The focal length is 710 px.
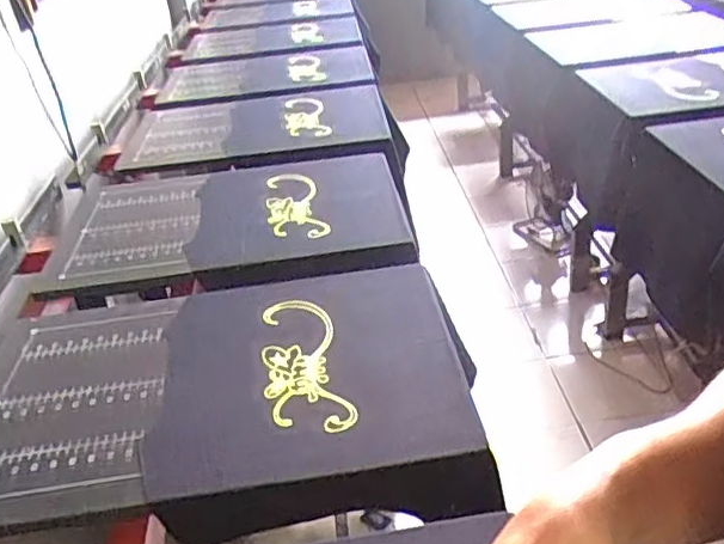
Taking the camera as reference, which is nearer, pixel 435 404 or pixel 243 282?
pixel 435 404

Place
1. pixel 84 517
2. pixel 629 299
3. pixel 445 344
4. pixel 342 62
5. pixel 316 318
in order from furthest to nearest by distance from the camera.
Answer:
pixel 629 299
pixel 342 62
pixel 316 318
pixel 445 344
pixel 84 517

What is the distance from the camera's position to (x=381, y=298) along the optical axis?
1018mm

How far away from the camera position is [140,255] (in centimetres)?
120.6

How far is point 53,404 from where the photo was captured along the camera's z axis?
883mm

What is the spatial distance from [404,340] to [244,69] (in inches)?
60.18

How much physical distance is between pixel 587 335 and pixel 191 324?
77.44 inches

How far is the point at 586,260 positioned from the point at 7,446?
7.481 ft

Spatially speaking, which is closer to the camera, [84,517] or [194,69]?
[84,517]

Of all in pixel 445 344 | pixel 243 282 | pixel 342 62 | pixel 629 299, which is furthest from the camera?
pixel 629 299

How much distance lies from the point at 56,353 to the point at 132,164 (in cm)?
77.2

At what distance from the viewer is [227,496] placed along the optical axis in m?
0.73

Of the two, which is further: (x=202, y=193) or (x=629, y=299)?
(x=629, y=299)

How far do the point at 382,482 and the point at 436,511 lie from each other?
7.1 cm

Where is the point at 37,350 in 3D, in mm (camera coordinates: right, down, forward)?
(-444, 108, 980)

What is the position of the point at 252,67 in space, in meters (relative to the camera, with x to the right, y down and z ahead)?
(-0.352, -0.658, 2.310)

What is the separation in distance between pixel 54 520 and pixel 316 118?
128.6cm

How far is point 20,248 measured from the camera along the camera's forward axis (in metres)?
1.25

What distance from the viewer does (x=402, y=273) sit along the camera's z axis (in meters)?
1.09

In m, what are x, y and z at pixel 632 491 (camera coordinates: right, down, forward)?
(0.133, 0.108, 0.341)

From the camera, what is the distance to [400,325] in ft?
3.11

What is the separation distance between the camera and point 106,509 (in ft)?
2.35

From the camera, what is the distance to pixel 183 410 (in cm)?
84.0
